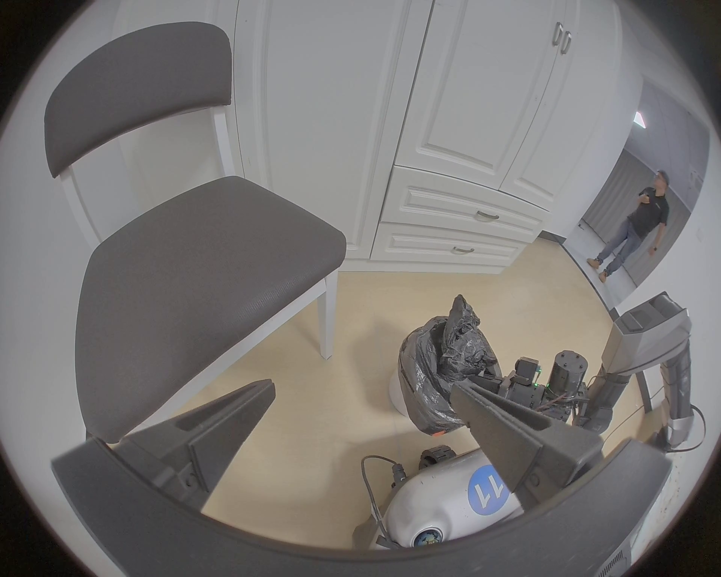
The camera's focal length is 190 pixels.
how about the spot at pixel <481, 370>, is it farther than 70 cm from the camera No
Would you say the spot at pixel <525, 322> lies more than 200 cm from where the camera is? No
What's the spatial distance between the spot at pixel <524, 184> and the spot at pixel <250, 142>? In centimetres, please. 88
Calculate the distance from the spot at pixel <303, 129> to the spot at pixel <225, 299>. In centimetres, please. 44
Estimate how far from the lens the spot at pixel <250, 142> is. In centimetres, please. 37
